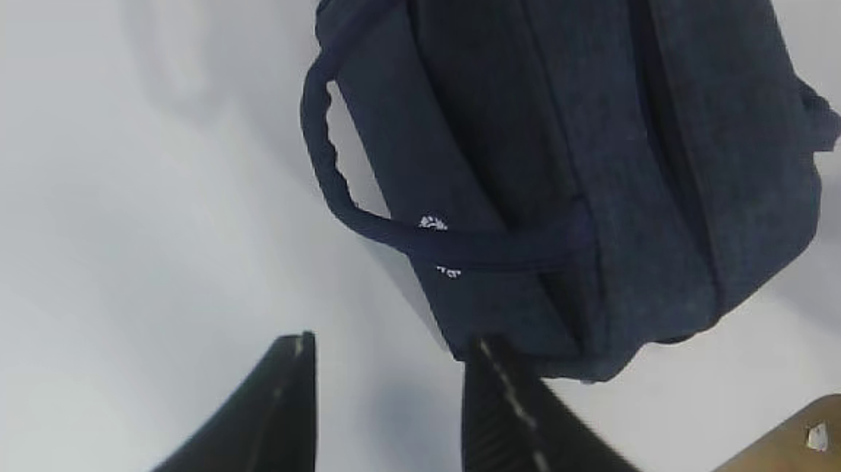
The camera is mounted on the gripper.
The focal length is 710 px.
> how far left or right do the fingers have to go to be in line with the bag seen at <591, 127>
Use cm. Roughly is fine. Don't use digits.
right six centimetres
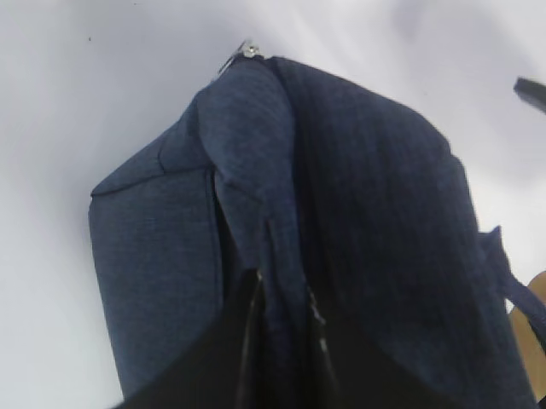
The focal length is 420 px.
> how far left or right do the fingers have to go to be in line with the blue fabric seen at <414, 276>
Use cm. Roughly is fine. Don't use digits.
right three centimetres
